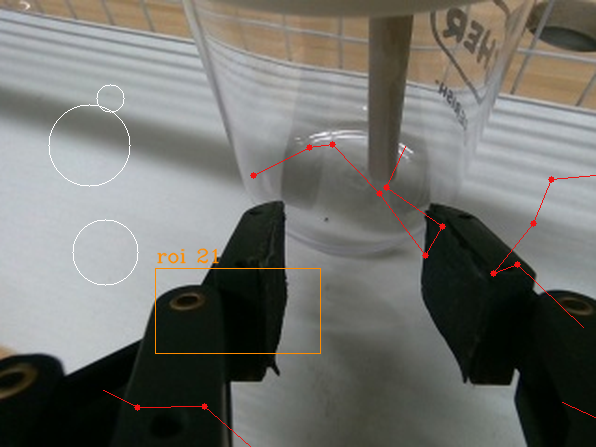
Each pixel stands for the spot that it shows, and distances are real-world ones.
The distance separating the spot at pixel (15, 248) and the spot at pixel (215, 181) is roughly 3 inches.
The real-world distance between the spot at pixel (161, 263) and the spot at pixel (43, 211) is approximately 2 inches.
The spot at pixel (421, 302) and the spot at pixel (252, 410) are 2 inches apart.
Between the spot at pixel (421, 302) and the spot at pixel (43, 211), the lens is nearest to the spot at pixel (421, 302).
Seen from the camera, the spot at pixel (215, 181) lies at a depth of 6 inches.
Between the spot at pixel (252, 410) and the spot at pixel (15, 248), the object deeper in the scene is the spot at pixel (15, 248).
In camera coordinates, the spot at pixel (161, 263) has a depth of 5 inches.
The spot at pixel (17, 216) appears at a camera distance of 6 inches.
